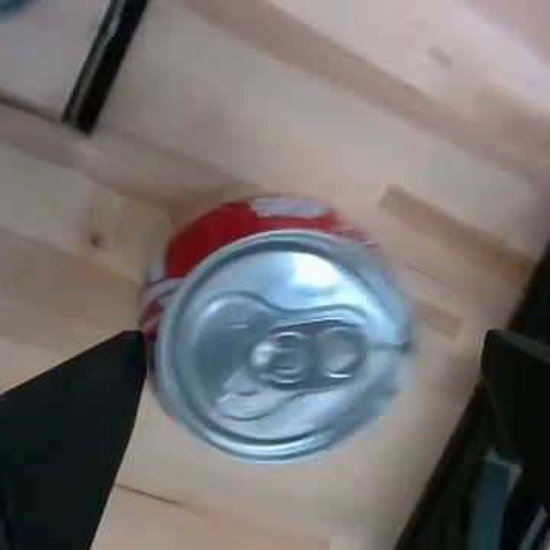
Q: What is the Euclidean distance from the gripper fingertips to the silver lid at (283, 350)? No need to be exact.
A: roughly 0.01 metres
